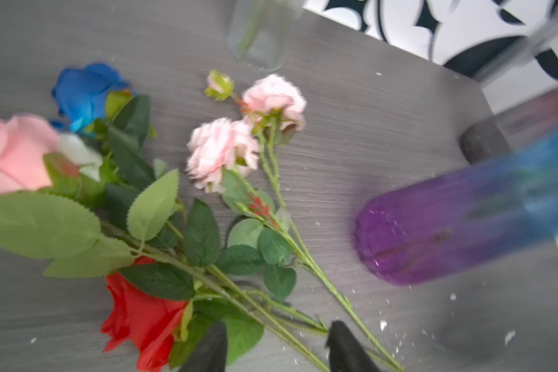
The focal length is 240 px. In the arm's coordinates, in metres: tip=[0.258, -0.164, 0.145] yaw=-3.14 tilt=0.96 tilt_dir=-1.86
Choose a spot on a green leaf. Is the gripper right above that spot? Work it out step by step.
Green leaf: at (36, 224)
Going straight down, the gripper lands at: (214, 328)
Error right in the image ~ -0.115 m
Error up in the image ~ 0.052 m
Image right, in the arm's axes = (cos(yaw), sin(yaw)) = (cos(-3.14), sin(-3.14)) = (-1.000, -0.002)
Image up, in the arm's axes = (-sin(yaw), cos(yaw)) = (0.002, -1.000)
Move = error right * image right + error up * image up = -0.115 * (-1.000, -0.002) + 0.052 * (0.002, -1.000) = (0.115, -0.052) m
New position = tip + move = (0.258, -0.164) + (0.115, -0.052) = (0.373, -0.216) m
Length of the move = sqrt(0.115**2 + (-0.052)**2) = 0.126 m
Lined up (within 0.02 m)? 0.126 >= 0.02, so no
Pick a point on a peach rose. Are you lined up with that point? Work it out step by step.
Peach rose: at (223, 145)
Going straight down, the gripper lands at: (214, 328)
Error right in the image ~ -0.015 m (as if seen from straight overhead; perspective puts the point's pixel right of the landing spot)
Error up in the image ~ 0.142 m
Image right, in the arm's axes = (cos(yaw), sin(yaw)) = (cos(-3.14), sin(-3.14)) = (-1.000, -0.002)
Image up, in the arm's axes = (-sin(yaw), cos(yaw)) = (0.002, -1.000)
Move = error right * image right + error up * image up = -0.015 * (-1.000, -0.002) + 0.142 * (0.002, -1.000) = (0.015, -0.142) m
New position = tip + move = (0.258, -0.164) + (0.015, -0.142) = (0.273, -0.306) m
Length of the move = sqrt(0.015**2 + (-0.142)**2) = 0.143 m
Lined up (within 0.02 m)? 0.143 >= 0.02, so no
